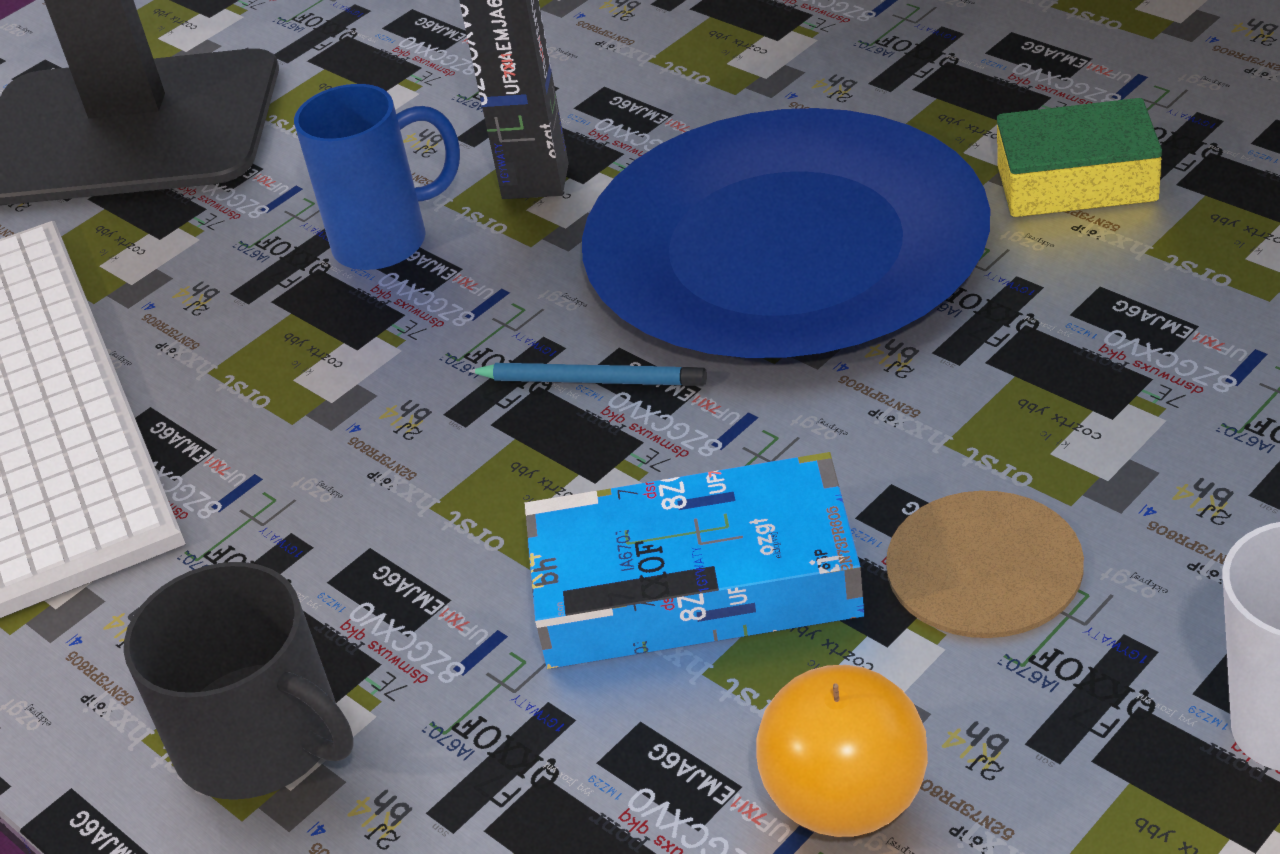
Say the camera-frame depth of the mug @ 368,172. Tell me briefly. The camera is separated from the mug @ 368,172 by 1.28 meters.
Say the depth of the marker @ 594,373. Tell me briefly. The camera is separated from the marker @ 594,373 by 1.21 meters.
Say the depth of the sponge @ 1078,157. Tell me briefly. The camera is separated from the sponge @ 1078,157 by 1.26 meters.
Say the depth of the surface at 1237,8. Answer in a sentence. The camera is separated from the surface at 1237,8 by 1.43 meters.
